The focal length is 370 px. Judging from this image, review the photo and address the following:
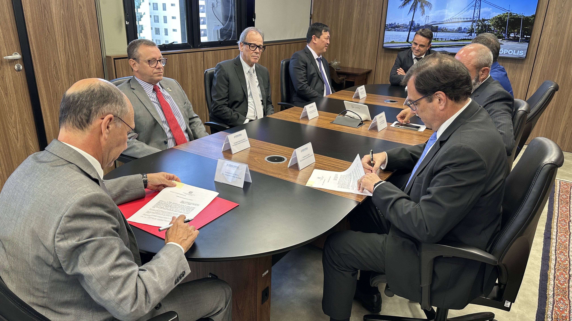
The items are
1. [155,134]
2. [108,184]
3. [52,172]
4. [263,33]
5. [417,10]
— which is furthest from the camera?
[417,10]

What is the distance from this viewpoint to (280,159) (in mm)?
2029

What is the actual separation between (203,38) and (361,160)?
11.0 ft

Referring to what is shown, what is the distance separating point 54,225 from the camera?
897mm

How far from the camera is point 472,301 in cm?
160

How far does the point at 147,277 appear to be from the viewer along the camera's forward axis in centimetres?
103

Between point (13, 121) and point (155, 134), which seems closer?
point (155, 134)

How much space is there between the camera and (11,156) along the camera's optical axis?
3.09m

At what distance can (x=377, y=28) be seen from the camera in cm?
593

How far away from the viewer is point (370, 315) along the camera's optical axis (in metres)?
1.89

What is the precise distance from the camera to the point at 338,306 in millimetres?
1703

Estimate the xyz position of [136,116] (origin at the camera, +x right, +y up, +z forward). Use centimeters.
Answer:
(-95, 28, 240)

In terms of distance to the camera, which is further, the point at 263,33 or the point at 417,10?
the point at 417,10

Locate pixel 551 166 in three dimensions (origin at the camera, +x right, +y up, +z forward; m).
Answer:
(0.95, -0.02, 1.34)

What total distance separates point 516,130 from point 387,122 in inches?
33.3

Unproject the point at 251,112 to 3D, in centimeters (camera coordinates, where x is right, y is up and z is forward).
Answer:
(-31, 44, 341)

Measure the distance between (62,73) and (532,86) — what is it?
18.1 feet

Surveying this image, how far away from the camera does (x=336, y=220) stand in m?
1.42

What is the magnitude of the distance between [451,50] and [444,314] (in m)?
4.65

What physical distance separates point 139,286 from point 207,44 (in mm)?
4070

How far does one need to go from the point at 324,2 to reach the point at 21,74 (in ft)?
15.4

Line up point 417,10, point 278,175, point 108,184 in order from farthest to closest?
point 417,10
point 278,175
point 108,184

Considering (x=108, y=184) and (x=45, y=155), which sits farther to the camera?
(x=108, y=184)
